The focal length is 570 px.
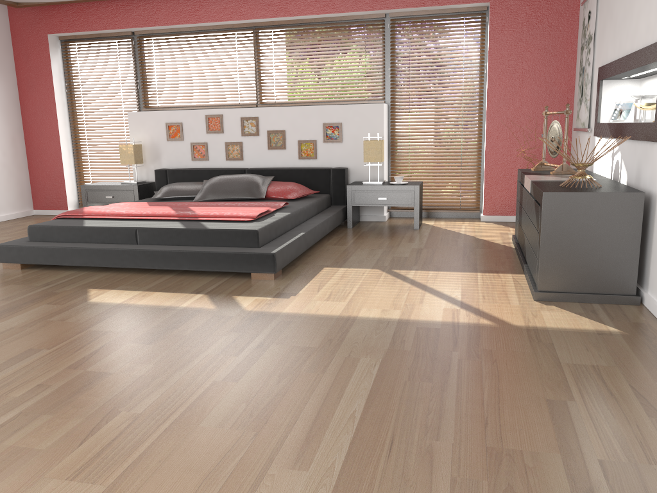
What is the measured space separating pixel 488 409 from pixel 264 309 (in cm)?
149

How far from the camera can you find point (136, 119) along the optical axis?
6.39 m

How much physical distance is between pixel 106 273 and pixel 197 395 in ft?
7.30

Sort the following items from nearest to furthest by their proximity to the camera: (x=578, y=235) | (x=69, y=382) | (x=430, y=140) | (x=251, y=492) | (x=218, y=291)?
(x=251, y=492)
(x=69, y=382)
(x=578, y=235)
(x=218, y=291)
(x=430, y=140)

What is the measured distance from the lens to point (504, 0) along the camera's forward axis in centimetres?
536

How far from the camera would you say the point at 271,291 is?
3492mm

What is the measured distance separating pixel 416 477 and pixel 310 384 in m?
0.69

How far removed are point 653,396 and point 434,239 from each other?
118 inches

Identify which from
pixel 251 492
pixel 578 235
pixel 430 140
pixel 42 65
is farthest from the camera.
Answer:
pixel 42 65

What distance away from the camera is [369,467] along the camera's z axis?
1658mm

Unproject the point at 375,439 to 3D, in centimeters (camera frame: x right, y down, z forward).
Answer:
(15, 61, 181)

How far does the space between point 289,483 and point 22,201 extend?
652 centimetres

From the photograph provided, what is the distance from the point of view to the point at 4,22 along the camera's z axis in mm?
6568

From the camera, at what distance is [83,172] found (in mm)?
7076

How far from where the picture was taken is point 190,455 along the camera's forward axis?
68.6 inches

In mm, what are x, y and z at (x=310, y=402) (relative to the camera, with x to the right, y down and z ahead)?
(-66, 564, 2064)

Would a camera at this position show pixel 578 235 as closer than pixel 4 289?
Yes

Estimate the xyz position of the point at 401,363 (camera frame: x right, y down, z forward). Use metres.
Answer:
(0.31, 0.49, 2.38)

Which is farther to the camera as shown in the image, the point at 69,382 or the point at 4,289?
the point at 4,289

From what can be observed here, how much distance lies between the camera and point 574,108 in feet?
17.6

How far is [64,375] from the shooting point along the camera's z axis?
2.35 meters

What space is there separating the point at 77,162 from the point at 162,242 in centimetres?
368
